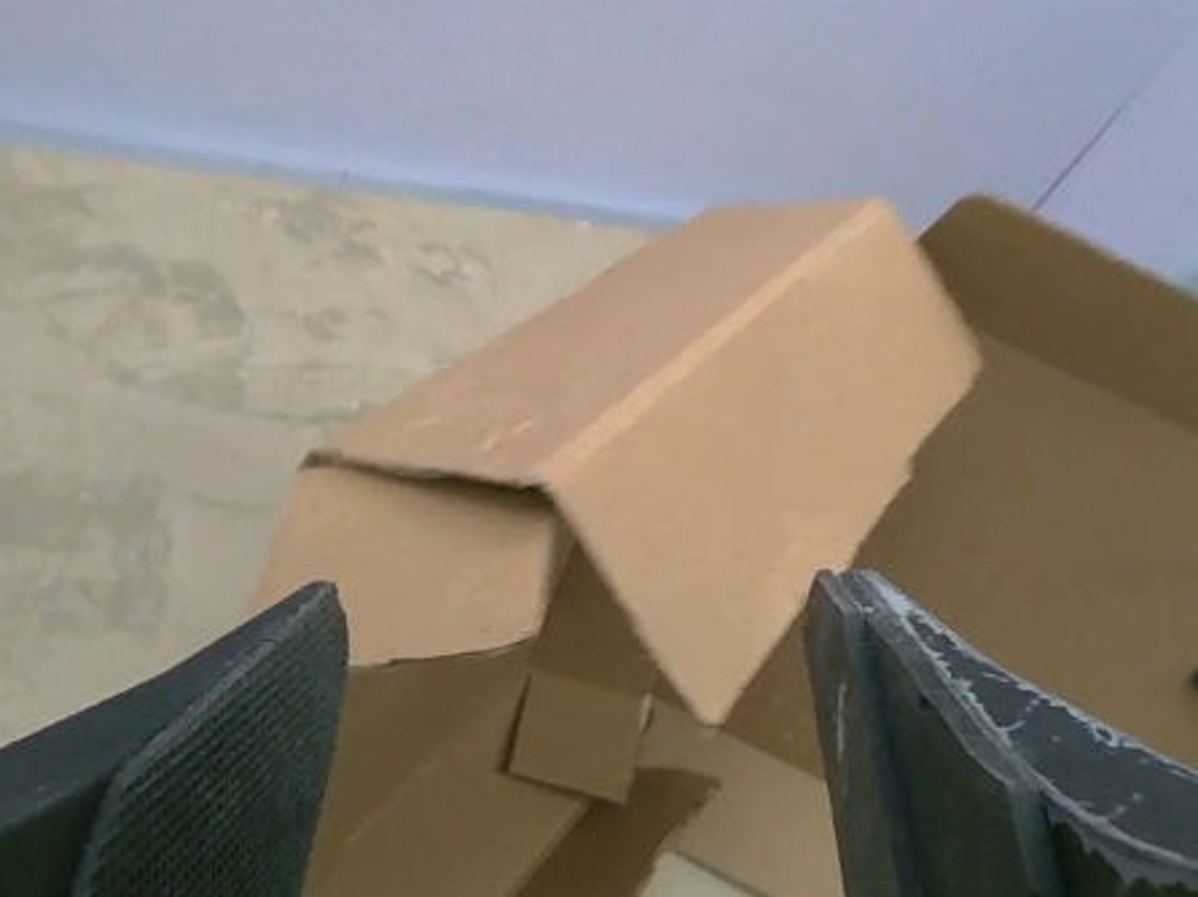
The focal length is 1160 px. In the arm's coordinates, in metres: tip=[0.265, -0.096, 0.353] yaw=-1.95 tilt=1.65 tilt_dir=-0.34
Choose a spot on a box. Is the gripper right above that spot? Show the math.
Box: pixel (944, 369)
Where the gripper would land: below the image
Gap right in the image ≈ 0.128 m
Gap up in the image ≈ 0.160 m
Image right, in the arm's axes = (cos(yaw), sin(yaw)) = (cos(-1.95), sin(-1.95)) = (-0.370, -0.929)
Image up, in the arm's axes = (-sin(yaw), cos(yaw)) = (0.929, -0.370)
Move = gap right × image right + gap up × image up = 0.128 × (-0.370, -0.929) + 0.160 × (0.929, -0.370) = (0.101, -0.178) m
Goal = tip + move = (0.265, -0.096) + (0.101, -0.178) = (0.366, -0.274) m
Length of the move = √(0.101² + (-0.178)²) = 0.205 m
Lined up (within 0.02 m)? 0.205 ≥ 0.02, so no
